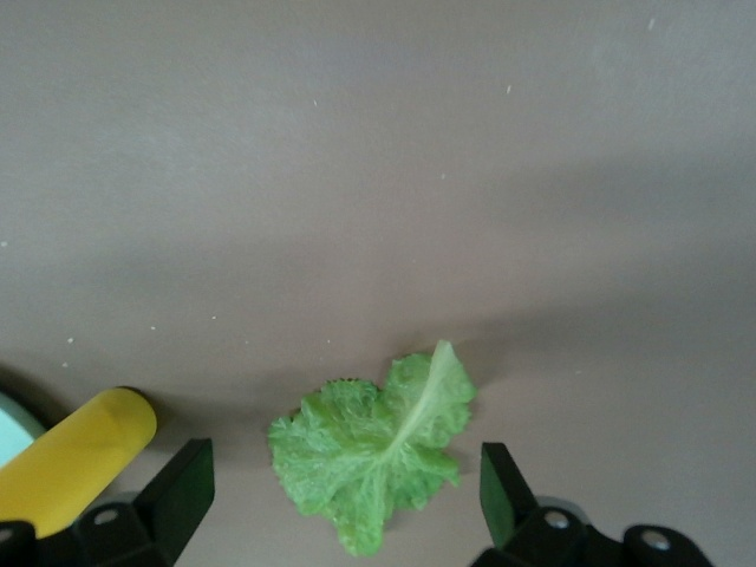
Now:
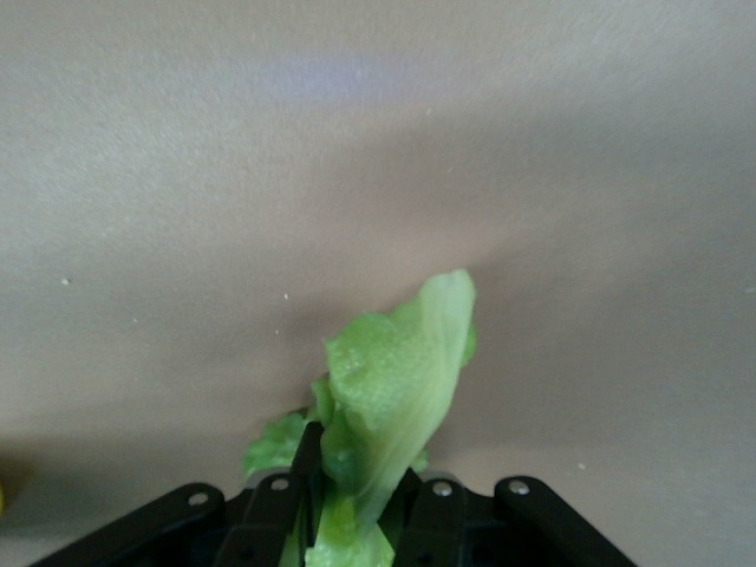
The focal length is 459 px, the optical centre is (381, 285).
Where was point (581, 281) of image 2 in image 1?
[487, 355]
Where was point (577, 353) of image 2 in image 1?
[482, 393]
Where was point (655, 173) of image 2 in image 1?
[529, 305]
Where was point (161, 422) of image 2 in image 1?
[250, 398]
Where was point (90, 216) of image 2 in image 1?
[233, 288]
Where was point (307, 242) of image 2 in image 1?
[344, 316]
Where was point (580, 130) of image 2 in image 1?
[491, 280]
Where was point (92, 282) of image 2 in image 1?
[228, 320]
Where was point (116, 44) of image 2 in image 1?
[263, 210]
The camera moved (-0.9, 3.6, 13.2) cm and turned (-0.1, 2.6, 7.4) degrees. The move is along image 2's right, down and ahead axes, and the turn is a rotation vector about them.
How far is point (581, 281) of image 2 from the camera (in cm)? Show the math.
In image 1: (487, 355)
Lens distortion: small
With the camera's turn undone = (487, 355) rotated by (0.1, -2.6, -7.4) degrees = (473, 341)
Shift in x = 473 - 581 = -108 px
Pixels from centre = 473 - 381 = 92 px
Depth = (focal length * move right - pixels from centre * move ahead) / shift = (459 * (-0.9) - 92 * 13.2) / (-108) = (-413.1 - 1214.4) / (-108) = -1627.5 / (-108) = 15.1 cm
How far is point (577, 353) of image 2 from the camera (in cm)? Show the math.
In image 1: (482, 393)
Lens distortion: small
With the camera's turn undone = (482, 393) rotated by (0.1, -2.6, -7.4) degrees = (473, 379)
Shift in x = 473 - 577 = -104 px
Pixels from centre = 473 - 381 = 92 px
Depth = (focal length * move right - pixels from centre * move ahead) / shift = (459 * (-0.9) - 92 * 13.2) / (-104) = (-413.1 - 1214.4) / (-104) = -1627.5 / (-104) = 15.6 cm
